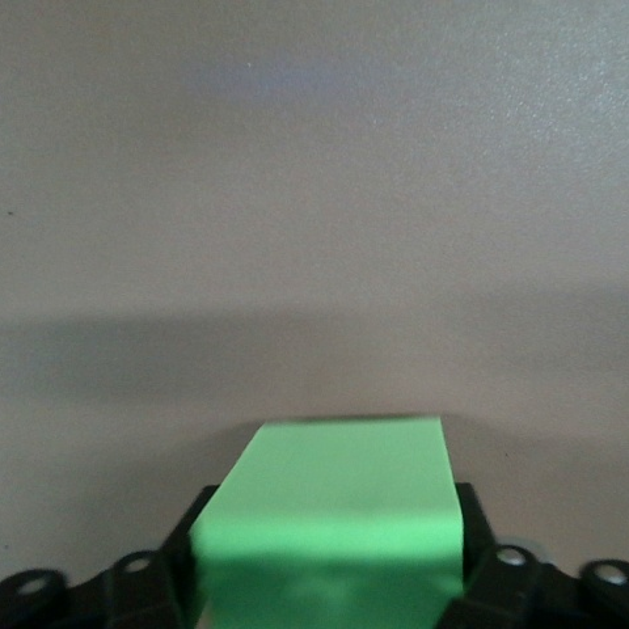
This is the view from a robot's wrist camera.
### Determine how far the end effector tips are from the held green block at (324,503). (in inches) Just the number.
1.8

